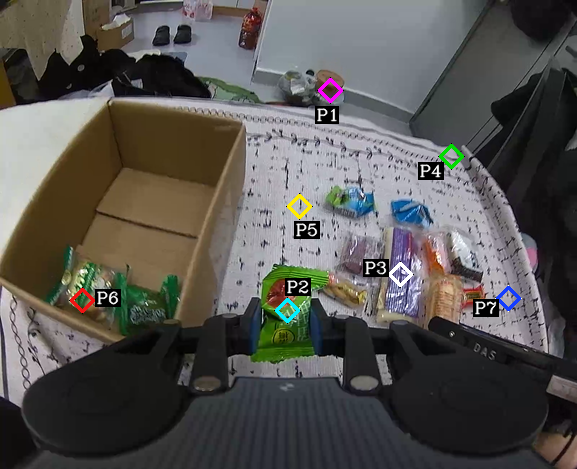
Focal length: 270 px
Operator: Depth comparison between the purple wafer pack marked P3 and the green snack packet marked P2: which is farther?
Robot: purple wafer pack
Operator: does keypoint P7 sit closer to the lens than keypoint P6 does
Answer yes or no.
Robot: no
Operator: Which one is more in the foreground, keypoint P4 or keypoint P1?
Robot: keypoint P4
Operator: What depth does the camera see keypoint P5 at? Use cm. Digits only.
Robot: 31.1
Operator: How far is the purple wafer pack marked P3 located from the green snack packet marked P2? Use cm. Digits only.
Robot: 18.7
